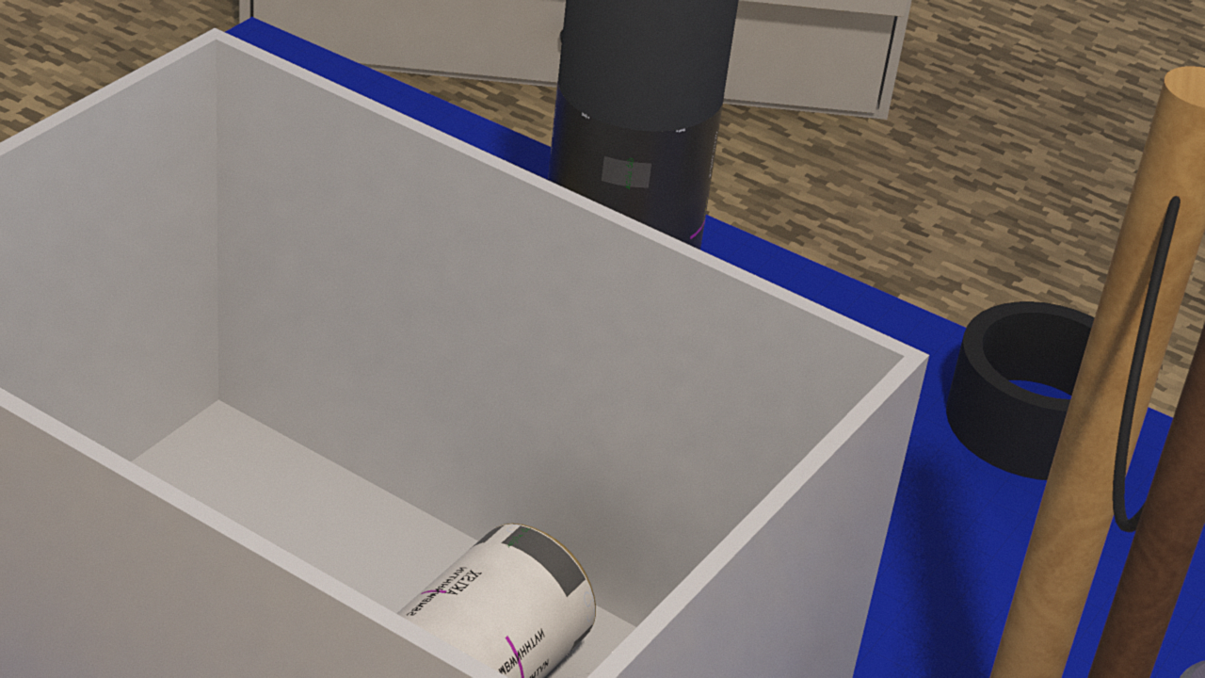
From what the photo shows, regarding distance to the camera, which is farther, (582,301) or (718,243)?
(718,243)

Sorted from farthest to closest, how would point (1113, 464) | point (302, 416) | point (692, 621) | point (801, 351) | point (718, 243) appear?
1. point (718, 243)
2. point (302, 416)
3. point (801, 351)
4. point (1113, 464)
5. point (692, 621)

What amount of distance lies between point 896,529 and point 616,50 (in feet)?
0.933

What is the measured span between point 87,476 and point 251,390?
345 millimetres

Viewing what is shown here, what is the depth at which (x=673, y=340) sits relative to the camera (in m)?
0.959

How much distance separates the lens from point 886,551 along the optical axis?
1.127 m

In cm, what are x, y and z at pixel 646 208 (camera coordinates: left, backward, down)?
(-2.3, -116.0, -6.8)

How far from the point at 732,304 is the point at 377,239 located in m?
0.195

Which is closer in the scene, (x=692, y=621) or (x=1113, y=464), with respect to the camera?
(x=692, y=621)

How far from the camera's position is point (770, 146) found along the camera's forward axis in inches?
103.30

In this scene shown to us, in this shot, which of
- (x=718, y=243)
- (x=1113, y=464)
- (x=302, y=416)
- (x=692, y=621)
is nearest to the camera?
(x=692, y=621)

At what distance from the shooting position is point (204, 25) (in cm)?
271.6

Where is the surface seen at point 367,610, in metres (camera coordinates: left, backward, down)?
(0.079, -0.746, 0.092)

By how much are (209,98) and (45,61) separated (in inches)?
64.87

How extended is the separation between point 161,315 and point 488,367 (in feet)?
0.572

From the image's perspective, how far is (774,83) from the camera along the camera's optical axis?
8.725ft

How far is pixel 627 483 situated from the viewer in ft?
3.338

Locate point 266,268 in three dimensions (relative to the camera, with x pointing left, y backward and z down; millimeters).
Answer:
(165, -1092, -35)

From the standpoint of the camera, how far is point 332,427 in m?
1.121

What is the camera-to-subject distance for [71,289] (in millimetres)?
1019

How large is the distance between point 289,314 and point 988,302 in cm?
143.4

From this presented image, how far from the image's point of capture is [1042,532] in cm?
88.0

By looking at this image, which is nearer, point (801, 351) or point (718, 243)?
point (801, 351)
